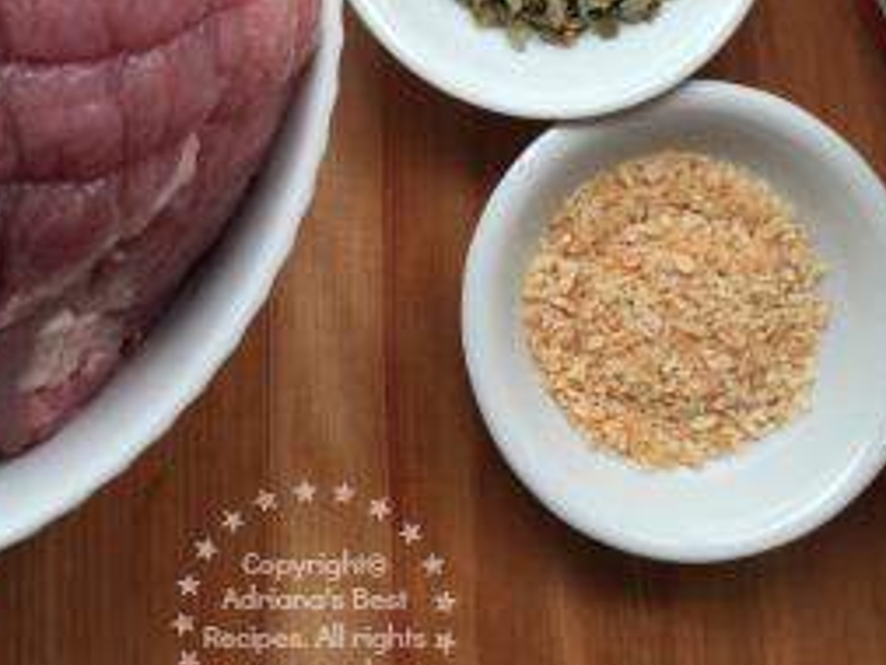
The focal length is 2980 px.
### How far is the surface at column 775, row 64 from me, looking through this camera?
53.9 cm or so.

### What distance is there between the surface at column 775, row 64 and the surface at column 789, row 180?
Roughly 2.1 cm.

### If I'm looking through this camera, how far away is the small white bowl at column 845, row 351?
Maybe 53.4 cm.

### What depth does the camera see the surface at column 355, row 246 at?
Approximately 52.7 cm.

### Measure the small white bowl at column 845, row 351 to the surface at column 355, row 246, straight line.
They're about 9.0 cm apart.

